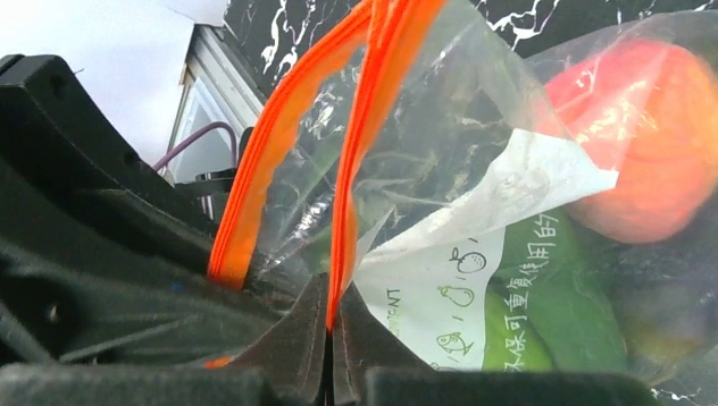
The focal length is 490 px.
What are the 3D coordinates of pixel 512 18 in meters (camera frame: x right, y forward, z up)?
(0.108, 0.355, 0.130)

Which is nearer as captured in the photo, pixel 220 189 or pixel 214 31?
pixel 220 189

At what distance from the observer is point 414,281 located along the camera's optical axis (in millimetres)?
146

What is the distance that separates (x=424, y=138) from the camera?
131 millimetres

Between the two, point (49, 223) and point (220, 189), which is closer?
point (49, 223)

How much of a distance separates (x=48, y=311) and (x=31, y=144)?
0.053m

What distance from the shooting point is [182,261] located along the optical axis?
0.163 meters

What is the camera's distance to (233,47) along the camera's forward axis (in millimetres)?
629

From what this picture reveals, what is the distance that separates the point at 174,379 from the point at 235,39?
647 mm

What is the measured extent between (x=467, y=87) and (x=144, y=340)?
0.123m

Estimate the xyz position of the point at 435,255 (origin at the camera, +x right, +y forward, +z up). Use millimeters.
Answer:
(22, 145, -15)

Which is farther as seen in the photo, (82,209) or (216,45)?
(216,45)

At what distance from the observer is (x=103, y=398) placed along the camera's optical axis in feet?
0.103

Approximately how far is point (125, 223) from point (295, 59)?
0.408 meters

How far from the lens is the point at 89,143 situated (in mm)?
154

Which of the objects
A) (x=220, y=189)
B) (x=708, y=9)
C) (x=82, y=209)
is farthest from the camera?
(x=220, y=189)

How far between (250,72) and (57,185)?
18.68 inches

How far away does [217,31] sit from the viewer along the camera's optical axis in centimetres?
65.7

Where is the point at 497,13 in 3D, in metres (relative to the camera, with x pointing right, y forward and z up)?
(0.099, 0.363, 0.138)

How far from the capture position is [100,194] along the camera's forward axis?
157 mm

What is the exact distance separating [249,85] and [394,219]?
0.516 metres

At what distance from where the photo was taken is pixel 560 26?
0.332 m

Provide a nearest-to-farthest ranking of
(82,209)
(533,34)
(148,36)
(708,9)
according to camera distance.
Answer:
(82,209), (708,9), (533,34), (148,36)
